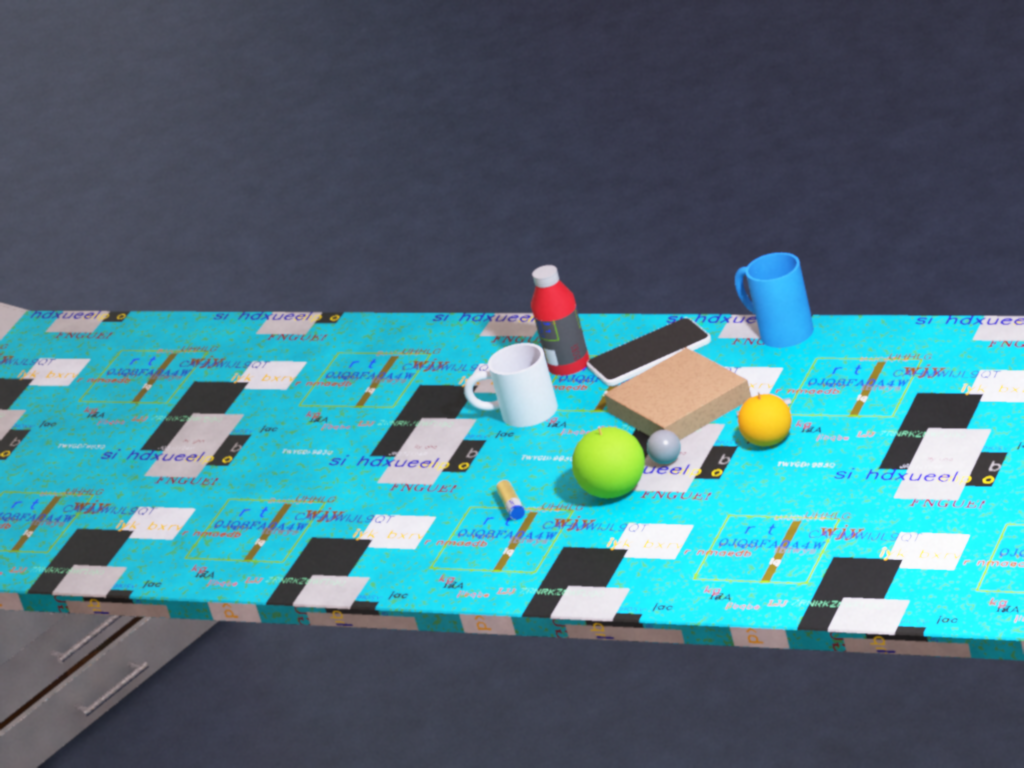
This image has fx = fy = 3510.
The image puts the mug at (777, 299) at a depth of 421 centimetres.
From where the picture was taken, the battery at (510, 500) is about 406 centimetres away.
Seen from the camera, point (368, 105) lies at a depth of 716 centimetres.
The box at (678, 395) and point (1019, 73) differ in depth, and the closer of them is the box at (678, 395).
